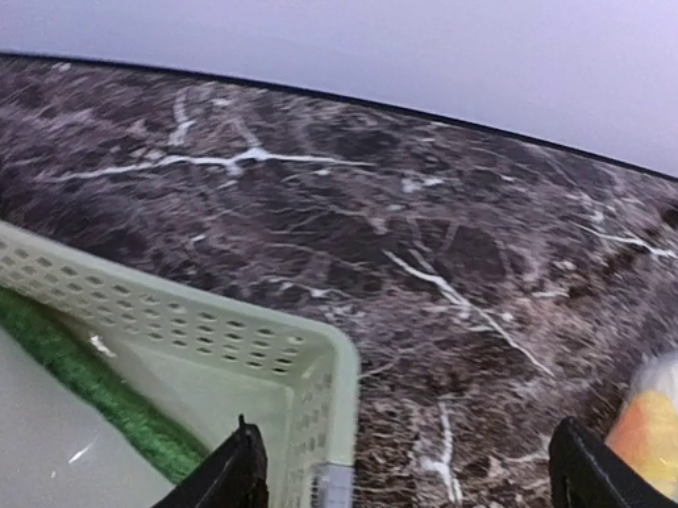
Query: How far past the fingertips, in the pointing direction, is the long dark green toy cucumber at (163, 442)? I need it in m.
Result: roughly 0.063 meters
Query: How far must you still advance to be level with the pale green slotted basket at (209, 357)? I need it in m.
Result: roughly 0.114 meters
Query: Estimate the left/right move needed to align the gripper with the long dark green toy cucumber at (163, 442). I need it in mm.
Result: 127 millimeters to the left
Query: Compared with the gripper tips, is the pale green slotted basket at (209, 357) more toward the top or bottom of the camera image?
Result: top
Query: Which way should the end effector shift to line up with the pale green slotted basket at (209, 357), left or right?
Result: left
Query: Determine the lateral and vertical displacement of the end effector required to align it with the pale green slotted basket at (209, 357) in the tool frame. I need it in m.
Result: 0.111 meters to the left, then 0.086 meters down
